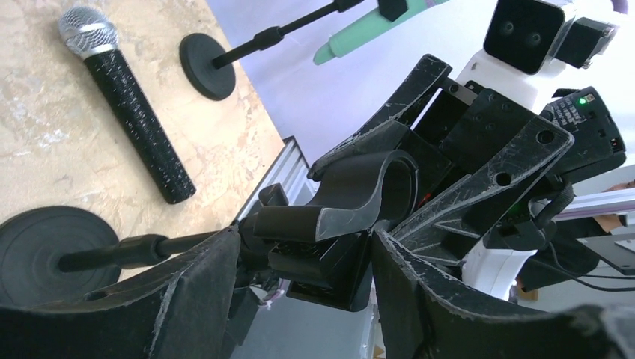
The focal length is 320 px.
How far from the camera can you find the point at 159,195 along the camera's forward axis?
15.90 inches

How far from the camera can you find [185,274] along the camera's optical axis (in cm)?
8.9

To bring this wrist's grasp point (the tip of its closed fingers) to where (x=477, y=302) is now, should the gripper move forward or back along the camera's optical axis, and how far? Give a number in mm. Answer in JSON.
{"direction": "back", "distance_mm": 79}

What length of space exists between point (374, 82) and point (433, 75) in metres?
0.423

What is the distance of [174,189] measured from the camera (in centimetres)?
39.4

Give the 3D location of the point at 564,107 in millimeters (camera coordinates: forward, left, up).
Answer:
(276, -210, 65)

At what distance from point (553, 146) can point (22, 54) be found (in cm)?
44.4

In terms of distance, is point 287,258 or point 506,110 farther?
point 506,110

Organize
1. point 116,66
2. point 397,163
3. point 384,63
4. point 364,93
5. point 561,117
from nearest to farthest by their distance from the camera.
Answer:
point 397,163 → point 561,117 → point 116,66 → point 384,63 → point 364,93

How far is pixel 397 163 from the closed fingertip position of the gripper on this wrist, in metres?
0.062

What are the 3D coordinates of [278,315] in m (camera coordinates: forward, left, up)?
(0.549, 0.076, -0.229)

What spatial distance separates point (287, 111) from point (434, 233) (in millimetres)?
570

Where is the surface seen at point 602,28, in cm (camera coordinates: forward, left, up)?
(17.2, -15.1, 8.3)

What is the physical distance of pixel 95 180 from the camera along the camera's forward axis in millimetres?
340

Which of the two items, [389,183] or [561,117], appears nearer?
[389,183]

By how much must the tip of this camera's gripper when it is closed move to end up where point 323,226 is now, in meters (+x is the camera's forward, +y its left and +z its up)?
(-0.026, -0.008, 0.008)

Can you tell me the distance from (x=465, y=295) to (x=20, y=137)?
1.259 feet

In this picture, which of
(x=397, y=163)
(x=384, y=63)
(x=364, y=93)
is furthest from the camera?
(x=364, y=93)

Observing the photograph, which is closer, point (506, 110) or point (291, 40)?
point (506, 110)

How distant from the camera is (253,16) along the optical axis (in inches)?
23.15

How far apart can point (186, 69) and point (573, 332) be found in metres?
0.539

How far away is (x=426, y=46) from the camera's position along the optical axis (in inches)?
21.73

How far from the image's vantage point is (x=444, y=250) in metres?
0.179

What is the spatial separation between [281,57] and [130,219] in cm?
41.3

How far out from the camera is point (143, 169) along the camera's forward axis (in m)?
0.392

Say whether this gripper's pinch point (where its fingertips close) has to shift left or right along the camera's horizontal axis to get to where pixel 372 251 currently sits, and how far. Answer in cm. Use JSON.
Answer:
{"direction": "right", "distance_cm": 3.0}

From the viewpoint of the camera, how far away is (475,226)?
17.6 centimetres
